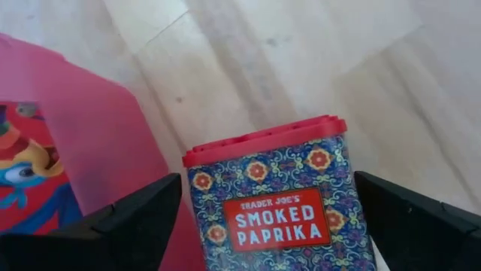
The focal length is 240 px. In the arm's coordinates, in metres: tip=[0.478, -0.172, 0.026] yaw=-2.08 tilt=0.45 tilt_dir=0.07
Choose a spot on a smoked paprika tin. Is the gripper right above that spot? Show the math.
Smoked paprika tin: pixel (274, 199)
Going straight down, the gripper lands at: (265, 180)
Gap right in the image ~ 0.006 m
Gap up in the image ~ -0.005 m
Image right, in the arm's axes = (cos(yaw), sin(yaw)) = (cos(-2.08), sin(-2.08)) = (-0.487, -0.873)
Image up, in the arm's axes = (-sin(yaw), cos(yaw)) = (0.873, -0.487)
Move = gap right * image right + gap up * image up = 0.006 * (-0.487, -0.873) + (-0.005) * (0.873, -0.487) = (-0.007, -0.003) m
New position = tip + move = (0.478, -0.172) + (-0.007, -0.003) = (0.471, -0.175) m
Distance to move = sqrt((-0.007)**2 + (-0.003)**2) = 0.008 m
Lined up (within 0.02 m)? 0.008 < 0.02, so yes
